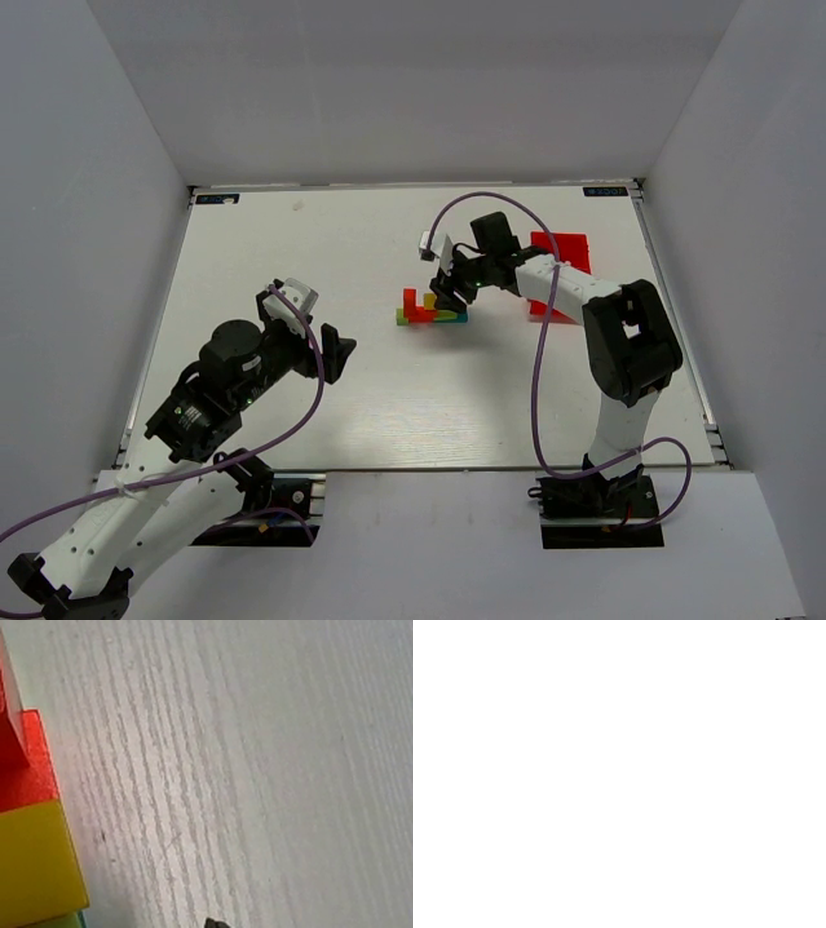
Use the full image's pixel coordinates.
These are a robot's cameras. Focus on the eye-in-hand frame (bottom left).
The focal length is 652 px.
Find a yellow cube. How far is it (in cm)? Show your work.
Position in the image: (19, 867)
Edges: (2, 812), (32, 924)
Span in the image = sqrt((32 - 2)^2 + (924 - 812)^2) = 116 px
Actual span ≈ 2.5 cm
Depth = focal length * actual span / span in the image = 652 * 2.5 / 116 = 14.1 cm
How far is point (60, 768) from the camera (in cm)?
21.2
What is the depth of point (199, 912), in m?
0.217
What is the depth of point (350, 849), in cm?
22.0
